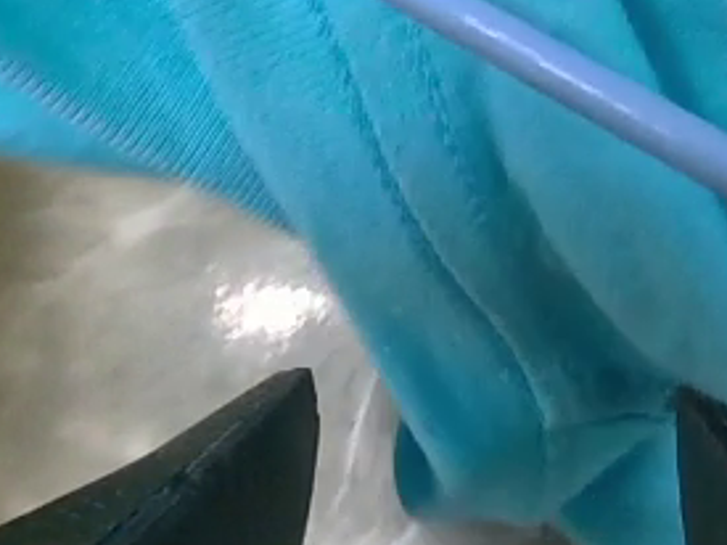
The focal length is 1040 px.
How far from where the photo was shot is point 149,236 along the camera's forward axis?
0.615 feet

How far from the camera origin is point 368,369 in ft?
0.566

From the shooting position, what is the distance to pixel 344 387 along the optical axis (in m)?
0.175

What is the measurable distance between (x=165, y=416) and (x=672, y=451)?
9.1cm

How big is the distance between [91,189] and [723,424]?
0.394 ft

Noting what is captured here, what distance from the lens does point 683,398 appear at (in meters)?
0.130

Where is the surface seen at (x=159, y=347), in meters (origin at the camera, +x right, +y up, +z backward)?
(-0.035, -0.013, -0.189)

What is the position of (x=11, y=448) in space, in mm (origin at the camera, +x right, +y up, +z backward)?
(-65, -33, -205)

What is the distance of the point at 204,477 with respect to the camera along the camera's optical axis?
10.8cm

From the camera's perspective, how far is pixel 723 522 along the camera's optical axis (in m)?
0.109

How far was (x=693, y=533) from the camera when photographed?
0.132 metres

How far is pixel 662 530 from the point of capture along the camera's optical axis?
0.148m

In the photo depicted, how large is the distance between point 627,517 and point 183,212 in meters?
0.090

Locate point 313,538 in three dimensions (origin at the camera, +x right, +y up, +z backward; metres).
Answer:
(-0.008, -0.045, -0.180)

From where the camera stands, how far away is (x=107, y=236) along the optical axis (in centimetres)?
19.1
